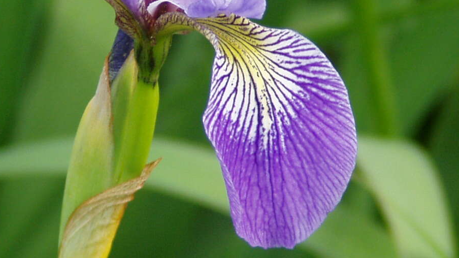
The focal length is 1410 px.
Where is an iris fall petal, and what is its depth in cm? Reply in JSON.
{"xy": [276, 130], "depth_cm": 19.2}
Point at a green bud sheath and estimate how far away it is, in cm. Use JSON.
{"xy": [90, 154], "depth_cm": 19.8}
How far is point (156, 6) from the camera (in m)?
0.20
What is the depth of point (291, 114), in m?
0.19
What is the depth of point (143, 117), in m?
0.20
